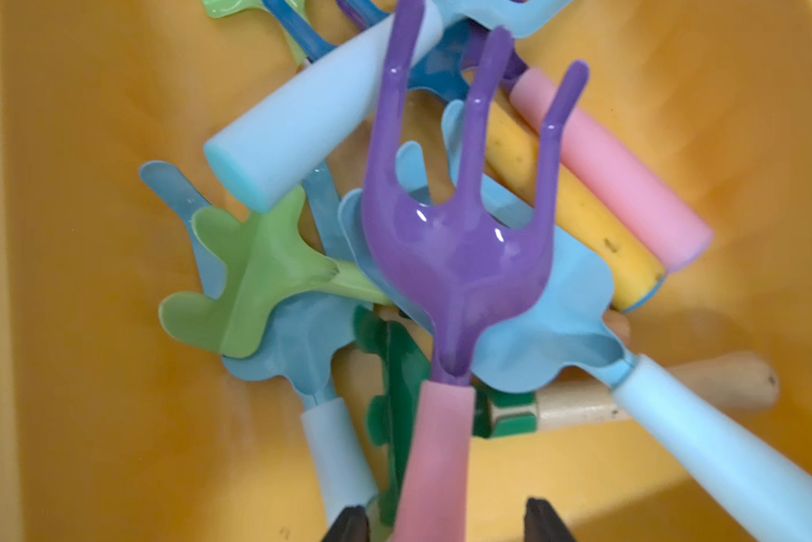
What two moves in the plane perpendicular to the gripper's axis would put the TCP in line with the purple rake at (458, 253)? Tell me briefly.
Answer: I'd say 0 inches to the right and 2 inches up.
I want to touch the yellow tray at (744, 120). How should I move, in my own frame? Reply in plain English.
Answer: Estimate: 4 inches to the right, 3 inches up and 3 inches forward.
